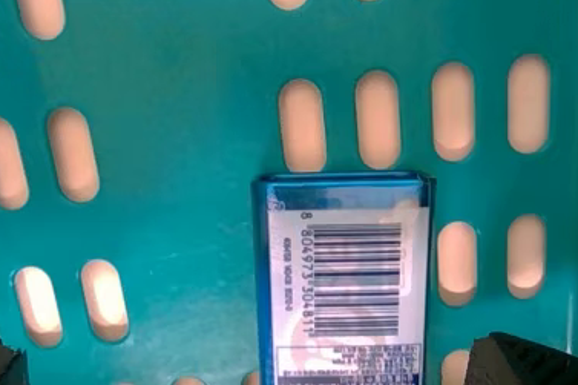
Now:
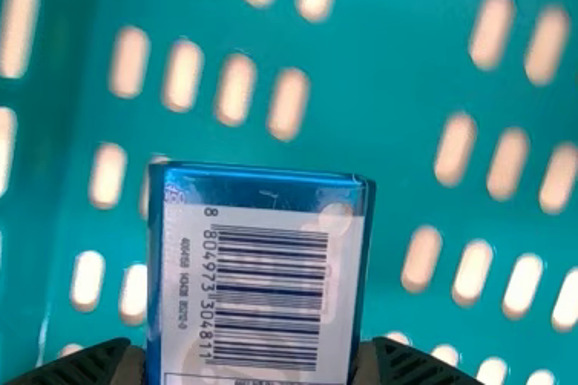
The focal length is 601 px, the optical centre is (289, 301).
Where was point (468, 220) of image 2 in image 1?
[346, 55]
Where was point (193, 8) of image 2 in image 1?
out of view
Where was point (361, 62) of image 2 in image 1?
out of view
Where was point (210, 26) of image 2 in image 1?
out of view
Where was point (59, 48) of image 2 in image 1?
out of view
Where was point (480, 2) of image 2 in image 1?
out of view
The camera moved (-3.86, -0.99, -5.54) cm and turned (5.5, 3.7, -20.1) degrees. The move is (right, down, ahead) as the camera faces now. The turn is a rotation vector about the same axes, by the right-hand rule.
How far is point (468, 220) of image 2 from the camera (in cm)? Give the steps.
In image 1: (346, 55)
Lens distortion: small
Corrected for the turn = (346, 55) rotated by (-5.5, -3.7, 20.1) degrees = (375, 147)
Disparity in x = 375 - 468 = -93 px
Pixels from centre = 375 - 289 = 86 px
Depth = (focal length · move right - pixels from centre · move ahead) / disparity = (601 · (-3.86) - 86 · (-5.54)) / (-93) = (-2319.86 - (-476.44)) / (-93) = -1843.42 / (-93) = 19.8 cm
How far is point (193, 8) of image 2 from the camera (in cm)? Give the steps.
In image 1: out of view, so can't triangulate
Depth ≈ 18.5 cm
